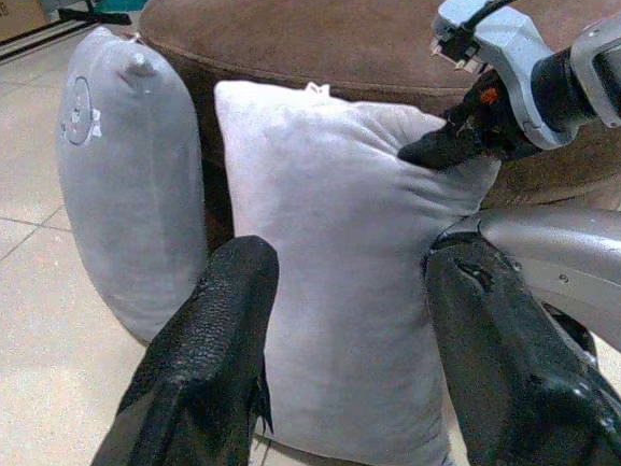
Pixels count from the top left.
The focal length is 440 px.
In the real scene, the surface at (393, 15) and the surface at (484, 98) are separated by 19 cm, point to point.
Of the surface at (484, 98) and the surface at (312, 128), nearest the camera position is the surface at (484, 98).
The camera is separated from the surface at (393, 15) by 44 cm.
